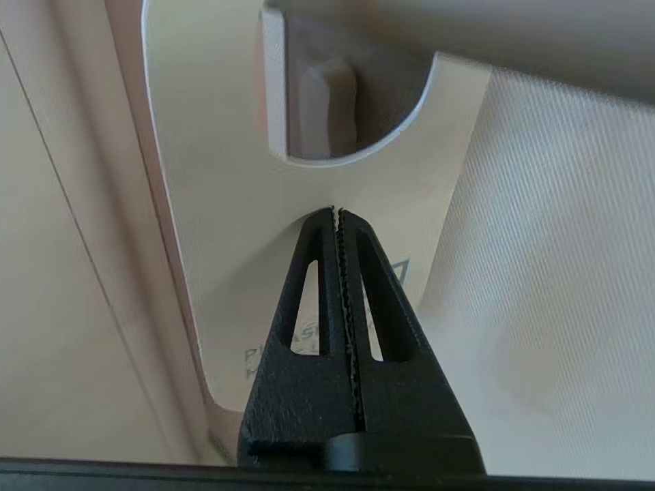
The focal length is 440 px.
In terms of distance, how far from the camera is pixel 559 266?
15.7 centimetres

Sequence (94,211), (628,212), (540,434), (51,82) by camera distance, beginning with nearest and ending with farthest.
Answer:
(628,212)
(540,434)
(51,82)
(94,211)

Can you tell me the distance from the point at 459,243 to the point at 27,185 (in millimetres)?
439

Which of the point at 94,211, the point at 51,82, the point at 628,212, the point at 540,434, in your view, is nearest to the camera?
the point at 628,212

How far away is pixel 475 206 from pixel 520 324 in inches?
2.03

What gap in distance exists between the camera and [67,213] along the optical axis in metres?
0.471

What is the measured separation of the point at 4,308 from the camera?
466mm

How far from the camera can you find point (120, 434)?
70.9cm

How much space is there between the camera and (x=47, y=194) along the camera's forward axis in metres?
0.444

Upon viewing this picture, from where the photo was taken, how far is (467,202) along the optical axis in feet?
0.570

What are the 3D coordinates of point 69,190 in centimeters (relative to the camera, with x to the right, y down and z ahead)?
(-28.5, -6.1, 46.3)

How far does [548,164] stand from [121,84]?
0.531 m

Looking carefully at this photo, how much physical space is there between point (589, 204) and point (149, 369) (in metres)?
0.708

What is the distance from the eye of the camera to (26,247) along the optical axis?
0.454 m

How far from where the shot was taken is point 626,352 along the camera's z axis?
0.509ft

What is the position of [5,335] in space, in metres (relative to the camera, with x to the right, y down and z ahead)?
(-0.378, 0.106, 0.482)

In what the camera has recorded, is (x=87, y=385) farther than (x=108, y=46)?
Yes

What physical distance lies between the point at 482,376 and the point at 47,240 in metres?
0.468

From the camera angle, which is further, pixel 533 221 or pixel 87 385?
pixel 87 385

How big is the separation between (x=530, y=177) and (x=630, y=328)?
59 millimetres

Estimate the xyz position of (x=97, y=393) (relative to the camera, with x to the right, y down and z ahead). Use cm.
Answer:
(-34.5, 22.2, 62.9)

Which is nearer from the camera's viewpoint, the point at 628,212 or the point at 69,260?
the point at 628,212

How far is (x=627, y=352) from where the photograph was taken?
15.5 centimetres
